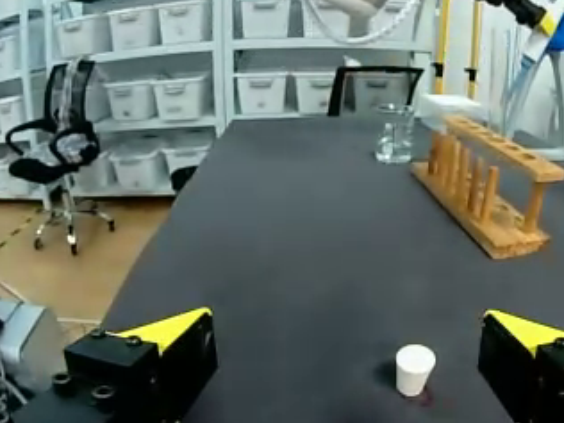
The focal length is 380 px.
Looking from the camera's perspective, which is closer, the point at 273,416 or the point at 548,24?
the point at 273,416

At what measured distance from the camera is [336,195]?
45.5 cm

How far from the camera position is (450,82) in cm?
231.3

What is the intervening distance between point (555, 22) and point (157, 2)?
7.858 feet

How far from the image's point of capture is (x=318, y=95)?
6.342 feet

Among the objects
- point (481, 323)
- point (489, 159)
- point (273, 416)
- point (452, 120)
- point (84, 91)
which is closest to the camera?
point (273, 416)

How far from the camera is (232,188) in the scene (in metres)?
0.490

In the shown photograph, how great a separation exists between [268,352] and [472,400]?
127 mm

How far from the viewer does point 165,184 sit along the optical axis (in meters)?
2.222

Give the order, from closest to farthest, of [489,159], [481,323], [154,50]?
[481,323], [489,159], [154,50]

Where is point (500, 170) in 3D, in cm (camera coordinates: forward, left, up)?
(50.6, -33.3, 6.0)

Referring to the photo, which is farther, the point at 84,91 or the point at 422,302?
the point at 84,91

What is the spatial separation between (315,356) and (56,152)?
1.762 m

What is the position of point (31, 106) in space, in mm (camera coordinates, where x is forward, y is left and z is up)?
(2026, 1700, 636)

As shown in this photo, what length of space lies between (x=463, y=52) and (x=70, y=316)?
2.764 m

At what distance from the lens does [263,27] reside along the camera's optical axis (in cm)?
183.4

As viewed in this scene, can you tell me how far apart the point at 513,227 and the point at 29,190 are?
9.321ft

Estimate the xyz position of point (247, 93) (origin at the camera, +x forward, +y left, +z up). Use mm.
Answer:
(1978, 202, 632)

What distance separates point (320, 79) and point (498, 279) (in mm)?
1776

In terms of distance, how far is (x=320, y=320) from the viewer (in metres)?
0.256

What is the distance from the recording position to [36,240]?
71.96 inches

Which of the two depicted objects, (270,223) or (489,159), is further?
(489,159)

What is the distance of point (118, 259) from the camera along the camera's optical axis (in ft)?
5.741
